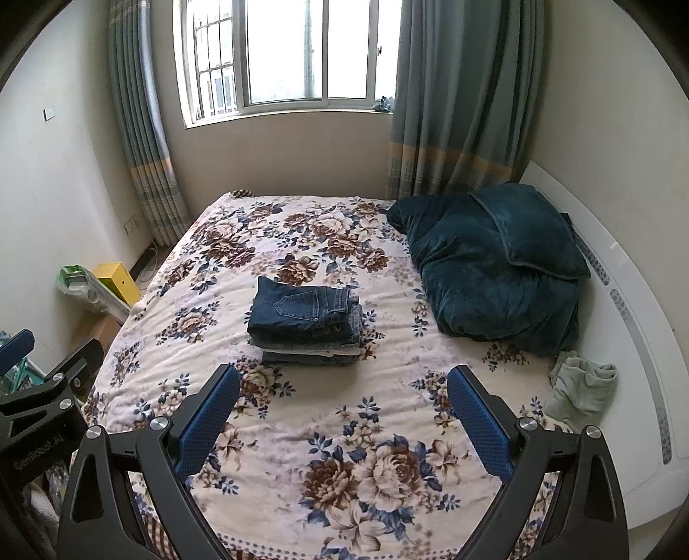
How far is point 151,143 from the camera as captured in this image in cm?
126.7

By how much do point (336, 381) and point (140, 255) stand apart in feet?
6.877

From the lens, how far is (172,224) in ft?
5.886

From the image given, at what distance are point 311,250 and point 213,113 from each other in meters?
1.435

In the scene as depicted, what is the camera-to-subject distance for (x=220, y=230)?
1.277 metres

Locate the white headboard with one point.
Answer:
(637, 345)

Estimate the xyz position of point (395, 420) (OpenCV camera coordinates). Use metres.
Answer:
(0.150, 0.360, 0.679)

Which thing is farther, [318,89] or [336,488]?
[318,89]

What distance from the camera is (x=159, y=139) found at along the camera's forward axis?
1.283 metres

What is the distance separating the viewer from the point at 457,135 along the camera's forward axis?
1233 mm

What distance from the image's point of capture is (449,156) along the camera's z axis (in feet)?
4.372

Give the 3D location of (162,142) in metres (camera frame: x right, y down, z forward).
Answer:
(-1.277, -1.070, 1.318)

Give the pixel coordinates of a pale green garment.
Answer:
(581, 388)

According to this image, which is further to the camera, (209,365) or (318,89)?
(318,89)

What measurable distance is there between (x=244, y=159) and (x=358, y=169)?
771 mm

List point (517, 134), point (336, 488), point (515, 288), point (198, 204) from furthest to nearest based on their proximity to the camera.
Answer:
1. point (198, 204)
2. point (517, 134)
3. point (515, 288)
4. point (336, 488)

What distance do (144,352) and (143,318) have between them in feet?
0.635

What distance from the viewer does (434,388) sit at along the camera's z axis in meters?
0.745

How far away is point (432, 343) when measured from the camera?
85.9cm
